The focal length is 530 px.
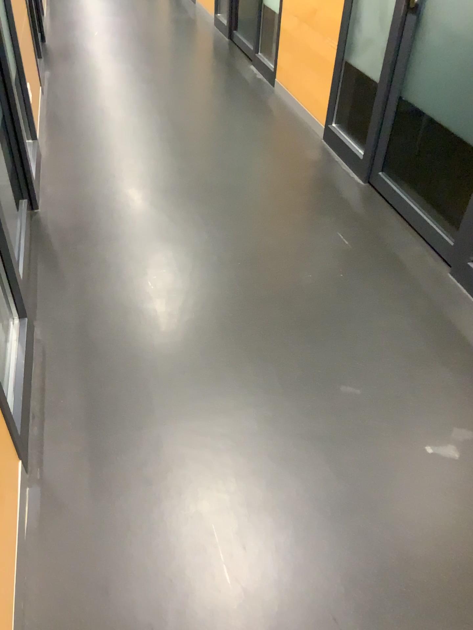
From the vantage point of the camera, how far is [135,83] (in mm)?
4285

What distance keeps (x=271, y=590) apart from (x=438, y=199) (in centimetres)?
230

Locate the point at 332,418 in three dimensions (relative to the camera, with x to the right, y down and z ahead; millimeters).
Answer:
(319, 362, 1725)

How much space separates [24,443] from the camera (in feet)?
4.84

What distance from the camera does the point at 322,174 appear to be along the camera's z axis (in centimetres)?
312

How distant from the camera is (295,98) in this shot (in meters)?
3.90

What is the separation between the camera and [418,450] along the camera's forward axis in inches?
64.4

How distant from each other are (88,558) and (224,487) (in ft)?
1.32

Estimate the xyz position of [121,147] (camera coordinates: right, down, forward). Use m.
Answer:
(-0.72, -1.00, 3.28)

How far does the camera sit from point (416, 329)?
2.08m

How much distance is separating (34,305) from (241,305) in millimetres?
807

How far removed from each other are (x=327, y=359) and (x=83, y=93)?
10.6ft

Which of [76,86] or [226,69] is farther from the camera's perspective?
[226,69]

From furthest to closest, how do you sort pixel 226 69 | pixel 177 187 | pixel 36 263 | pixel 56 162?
pixel 226 69
pixel 56 162
pixel 177 187
pixel 36 263

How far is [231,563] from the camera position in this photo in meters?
1.34

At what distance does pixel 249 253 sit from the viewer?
244cm

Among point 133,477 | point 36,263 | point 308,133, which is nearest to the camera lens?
point 133,477

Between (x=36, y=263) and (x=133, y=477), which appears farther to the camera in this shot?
(x=36, y=263)

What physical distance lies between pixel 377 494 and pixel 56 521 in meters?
0.89

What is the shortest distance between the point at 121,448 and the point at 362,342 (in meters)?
0.98

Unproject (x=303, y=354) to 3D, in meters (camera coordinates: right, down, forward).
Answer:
(0.25, 0.17, 1.95)

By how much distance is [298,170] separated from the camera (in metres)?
3.15
